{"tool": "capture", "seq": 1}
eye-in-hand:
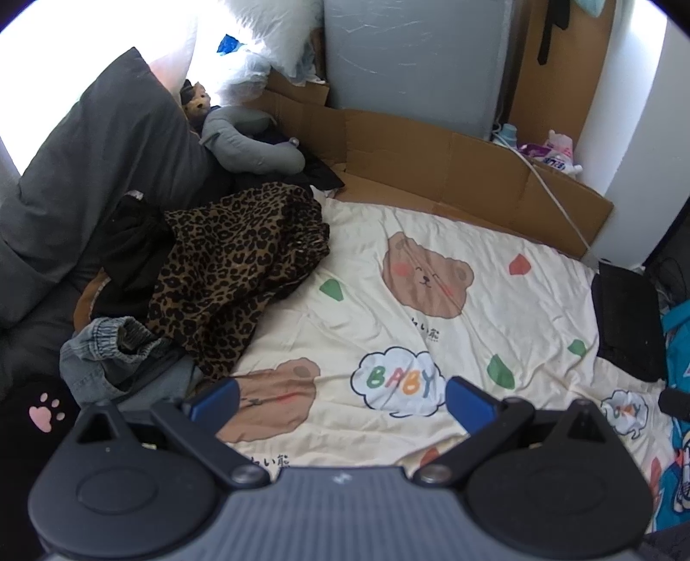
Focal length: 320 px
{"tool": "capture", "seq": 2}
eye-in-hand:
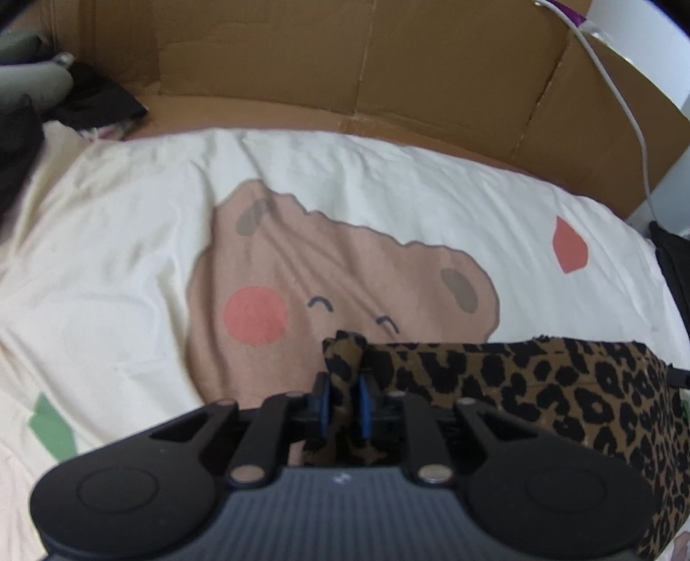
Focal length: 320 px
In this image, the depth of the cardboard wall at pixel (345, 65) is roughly twenty-nine centimetres.
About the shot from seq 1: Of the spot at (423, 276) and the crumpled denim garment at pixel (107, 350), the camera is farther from the spot at (423, 276).
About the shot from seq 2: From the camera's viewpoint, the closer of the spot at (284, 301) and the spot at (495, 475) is the spot at (495, 475).
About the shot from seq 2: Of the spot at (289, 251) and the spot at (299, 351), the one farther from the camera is the spot at (289, 251).
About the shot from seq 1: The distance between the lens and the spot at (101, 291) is thirty-three centimetres.
